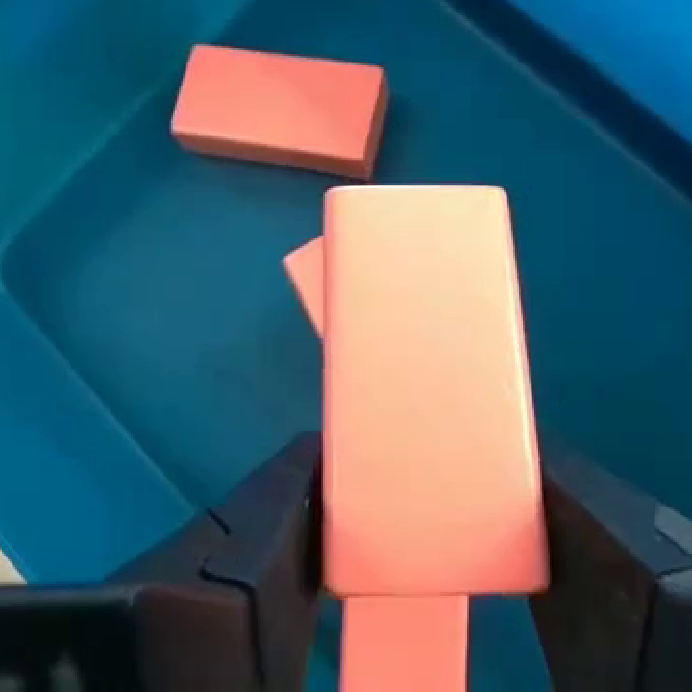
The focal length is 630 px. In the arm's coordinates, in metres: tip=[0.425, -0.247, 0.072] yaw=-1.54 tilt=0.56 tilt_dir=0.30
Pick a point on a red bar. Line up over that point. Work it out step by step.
Red bar: pixel (425, 387)
Going straight down, the gripper lands at: (420, 453)
Error right in the picture ≈ 0.002 m
Error up in the picture ≈ 0.009 m
Picture right, in the arm's axes = (cos(yaw), sin(yaw)) = (cos(-1.54), sin(-1.54)) = (0.031, -1.000)
Picture up, in the arm's axes = (-sin(yaw), cos(yaw)) = (1.000, 0.031)
Move = error right × picture right + error up × picture up = 0.002 × (0.031, -1.000) + 0.009 × (1.000, 0.031) = (0.009, -0.002) m
Target = tip + move = (0.425, -0.247) + (0.009, -0.002) = (0.434, -0.249) m
Distance to move = √(0.009² + (-0.002)²) = 0.009 m
Already lined up (within 0.02 m)? 0.009 < 0.02, so yes
